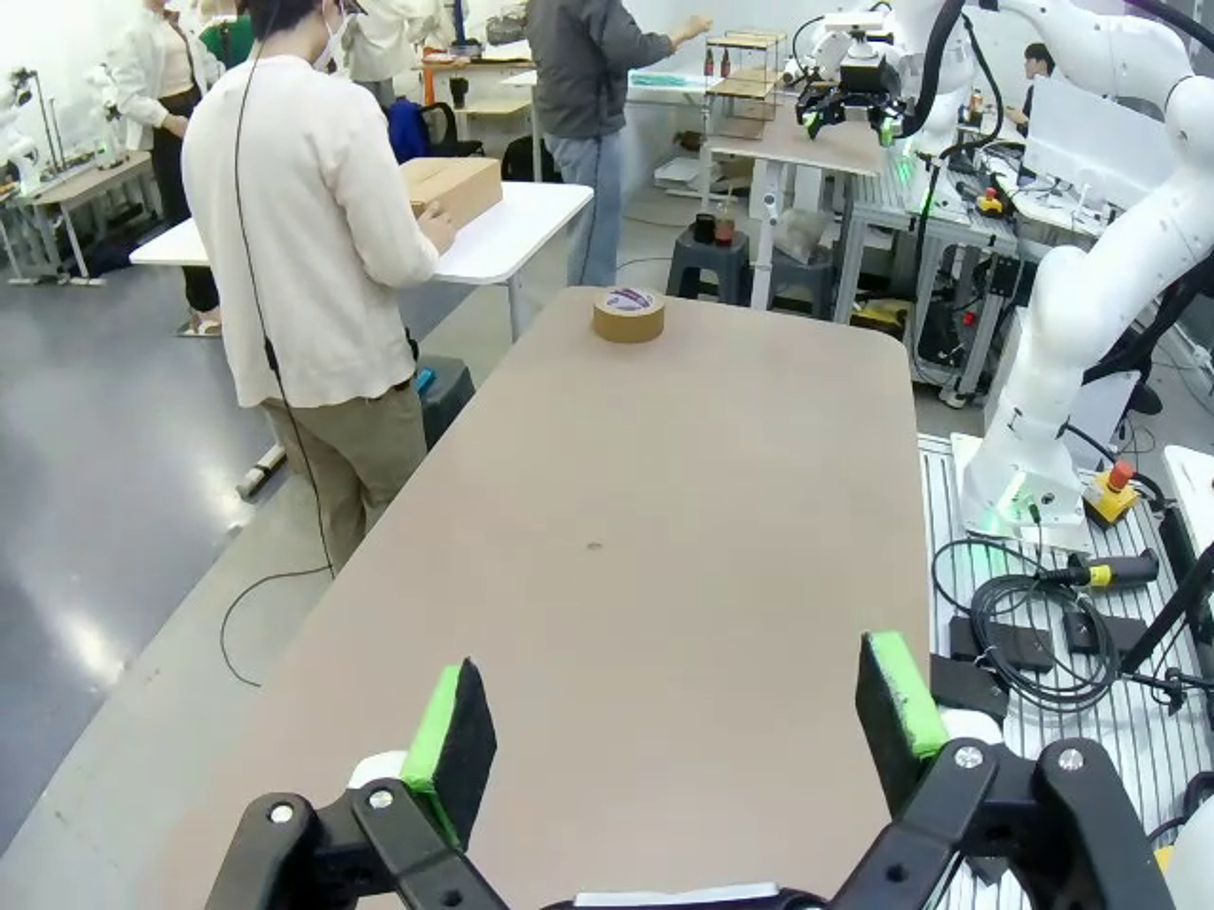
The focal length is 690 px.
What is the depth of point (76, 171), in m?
3.352
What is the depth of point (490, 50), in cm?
379.9
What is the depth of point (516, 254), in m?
1.313
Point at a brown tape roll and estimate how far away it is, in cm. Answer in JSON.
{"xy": [626, 313], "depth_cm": 100.3}
